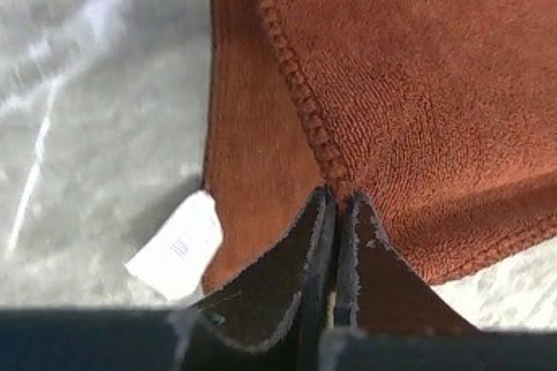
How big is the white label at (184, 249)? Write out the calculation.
True size ≈ 3.5 cm
Edge pixels: (151, 287), (215, 216)
Size in the image = √((215 − 151)² + (287 − 216)²) = 96 px
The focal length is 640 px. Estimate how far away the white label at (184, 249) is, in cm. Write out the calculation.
Distance = focal length × true size ÷ size in the image = 640 × 3.5 ÷ 96 = 23.3 cm
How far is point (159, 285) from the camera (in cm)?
23.0
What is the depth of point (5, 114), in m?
0.173
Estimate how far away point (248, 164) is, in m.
0.220
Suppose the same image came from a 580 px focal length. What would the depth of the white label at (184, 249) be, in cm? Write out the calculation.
Distance = focal length × true size ÷ size in the image = 580 × 3.5 ÷ 96 = 21.1 cm
